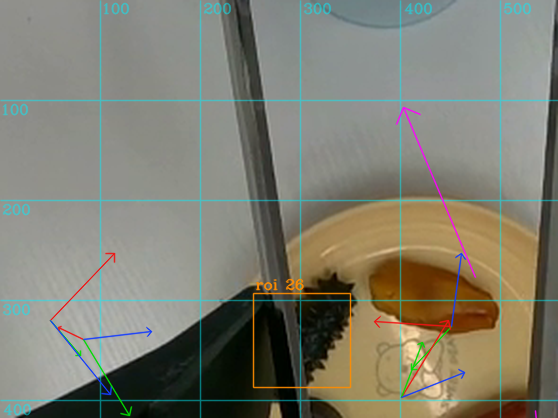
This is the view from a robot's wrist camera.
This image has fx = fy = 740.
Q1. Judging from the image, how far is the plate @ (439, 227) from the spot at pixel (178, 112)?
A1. Approximately 14.4 cm.

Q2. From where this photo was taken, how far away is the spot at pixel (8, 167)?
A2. 40.1 cm, roughly.

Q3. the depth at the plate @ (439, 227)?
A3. Looks like 36.6 cm.

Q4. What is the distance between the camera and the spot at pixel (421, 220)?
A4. Approximately 36.3 cm.

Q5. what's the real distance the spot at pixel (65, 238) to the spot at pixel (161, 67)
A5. About 10.2 cm.

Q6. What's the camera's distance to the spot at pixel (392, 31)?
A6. Estimated at 36.6 cm.

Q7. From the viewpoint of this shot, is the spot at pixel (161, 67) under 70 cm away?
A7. Yes.

